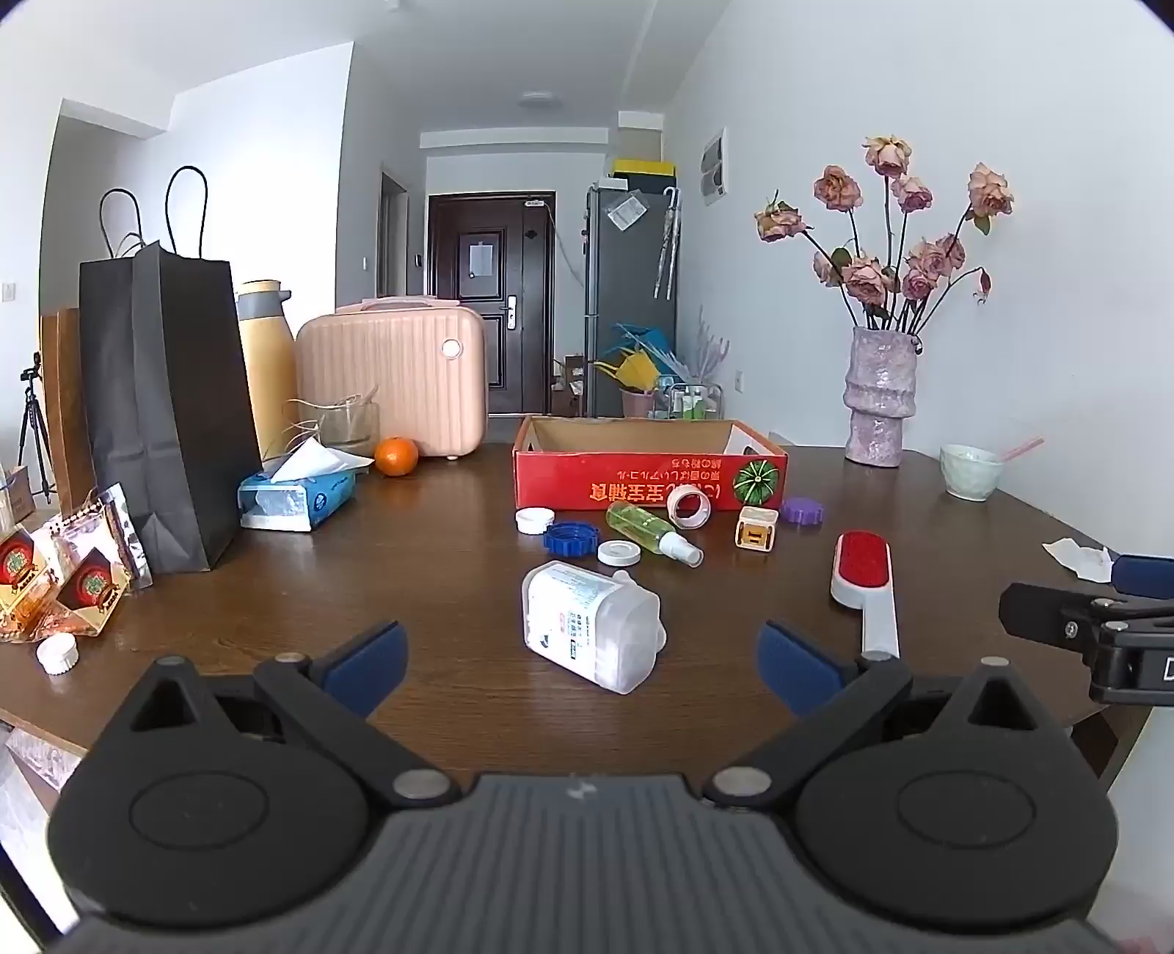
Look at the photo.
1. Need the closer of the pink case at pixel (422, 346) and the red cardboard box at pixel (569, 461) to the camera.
The red cardboard box
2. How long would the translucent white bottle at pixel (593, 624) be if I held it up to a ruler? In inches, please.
3.8 in
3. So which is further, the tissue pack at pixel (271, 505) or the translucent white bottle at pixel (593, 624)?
The tissue pack
